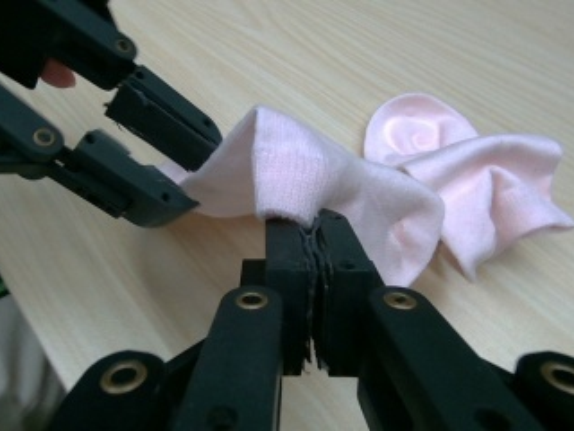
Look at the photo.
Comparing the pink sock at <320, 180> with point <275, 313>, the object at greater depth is the pink sock at <320, 180>.
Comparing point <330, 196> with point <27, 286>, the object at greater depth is point <27, 286>.
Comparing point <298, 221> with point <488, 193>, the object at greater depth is point <488, 193>.
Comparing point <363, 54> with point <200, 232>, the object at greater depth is point <363, 54>.
